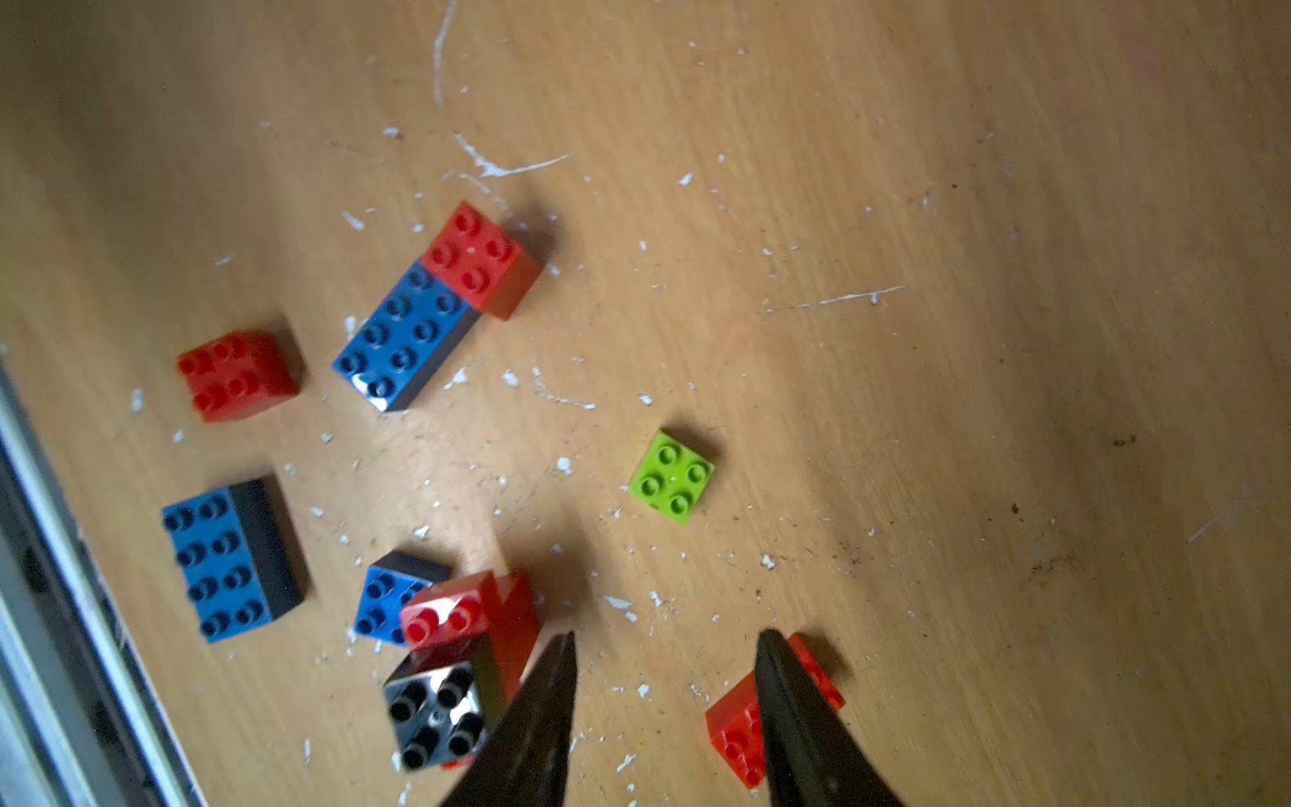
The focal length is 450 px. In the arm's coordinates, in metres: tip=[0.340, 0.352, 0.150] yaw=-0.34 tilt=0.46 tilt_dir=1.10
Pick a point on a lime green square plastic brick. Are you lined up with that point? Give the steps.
Lime green square plastic brick: at (674, 475)
Where the gripper would land: (639, 503)
Error right in the image ≈ 0.016 m
Error up in the image ≈ 0.016 m
Image right, in the arm's axes = (cos(yaw), sin(yaw)) = (cos(-0.34), sin(-0.34)) = (0.943, -0.333)
Image up, in the arm's axes = (-sin(yaw), cos(yaw)) = (0.333, 0.943)
Move = error right × image right + error up × image up = 0.016 × (0.943, -0.333) + 0.016 × (0.333, 0.943) = (0.020, 0.010) m
New position = tip + move = (0.340, 0.352) + (0.020, 0.010) = (0.360, 0.362) m
Length of the move = √(0.020² + 0.010²) = 0.022 m
Lined up (within 0.02 m)? 0.022 ≥ 0.02, so no
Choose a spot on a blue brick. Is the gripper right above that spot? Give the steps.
Blue brick: at (419, 323)
Where the gripper would land: (639, 503)
Error right in the image ≈ -0.100 m
Error up in the image ≈ 0.080 m
Image right, in the arm's axes = (cos(yaw), sin(yaw)) = (cos(-0.34), sin(-0.34)) = (0.943, -0.333)
Image up, in the arm's axes = (-sin(yaw), cos(yaw)) = (0.333, 0.943)
Move = error right × image right + error up × image up = -0.100 × (0.943, -0.333) + 0.080 × (0.333, 0.943) = (-0.068, 0.109) m
New position = tip + move = (0.340, 0.352) + (-0.068, 0.109) = (0.272, 0.461) m
Length of the move = √((-0.068)² + 0.109²) = 0.128 m
Lined up (within 0.02 m)? 0.128 ≥ 0.02, so no
